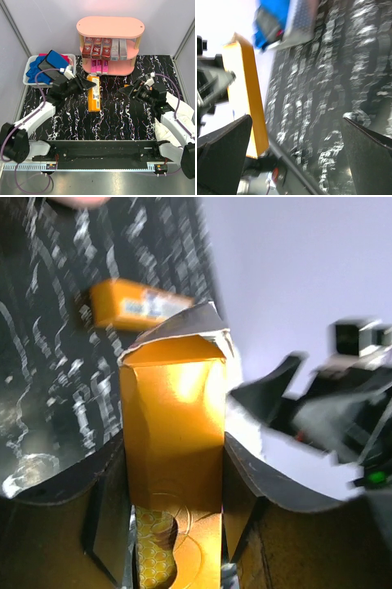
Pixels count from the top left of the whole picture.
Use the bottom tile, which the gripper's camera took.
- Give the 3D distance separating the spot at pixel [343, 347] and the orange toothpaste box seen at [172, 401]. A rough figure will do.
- 31cm
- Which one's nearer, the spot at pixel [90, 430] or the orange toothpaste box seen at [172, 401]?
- the orange toothpaste box seen at [172, 401]
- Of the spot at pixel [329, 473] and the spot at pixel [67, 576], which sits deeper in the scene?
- the spot at pixel [329, 473]
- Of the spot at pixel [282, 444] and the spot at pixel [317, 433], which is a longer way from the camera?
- the spot at pixel [282, 444]
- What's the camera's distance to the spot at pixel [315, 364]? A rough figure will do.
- 73cm
